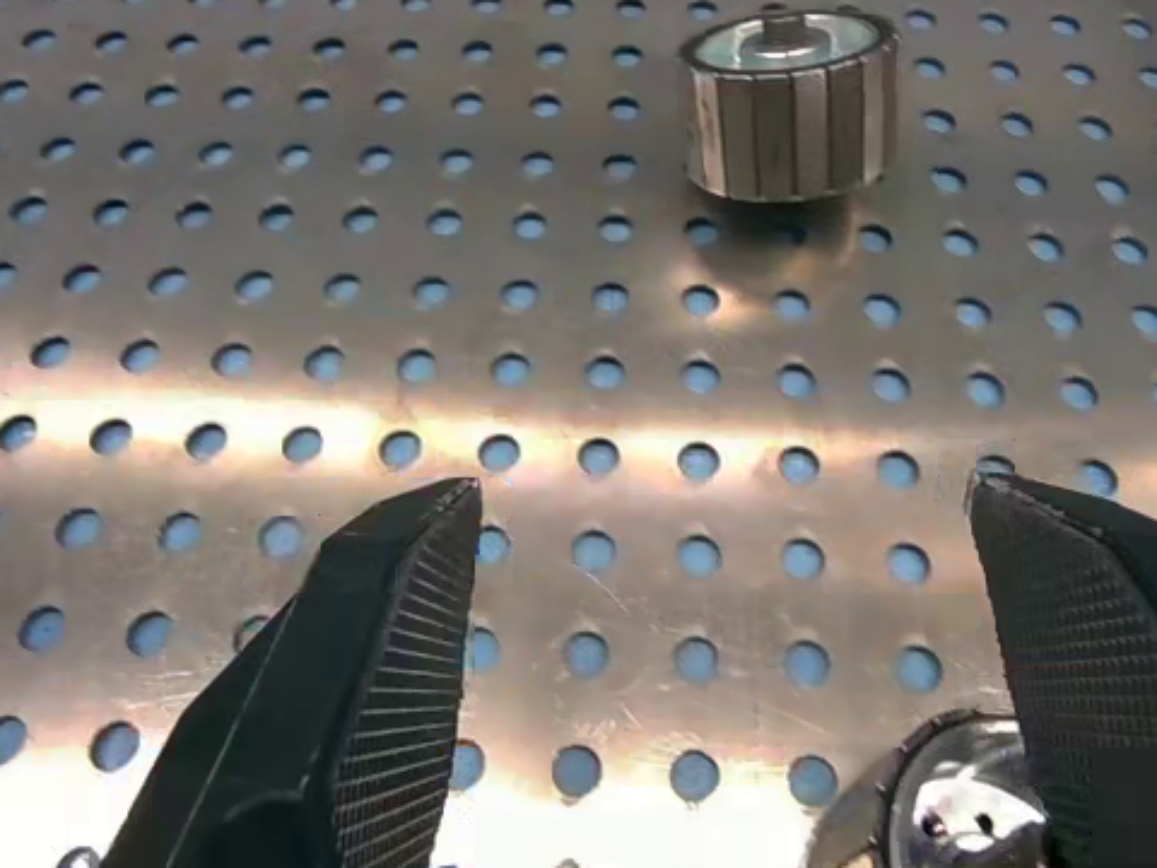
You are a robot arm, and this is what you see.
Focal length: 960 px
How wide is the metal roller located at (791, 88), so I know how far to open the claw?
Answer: 3.5 cm
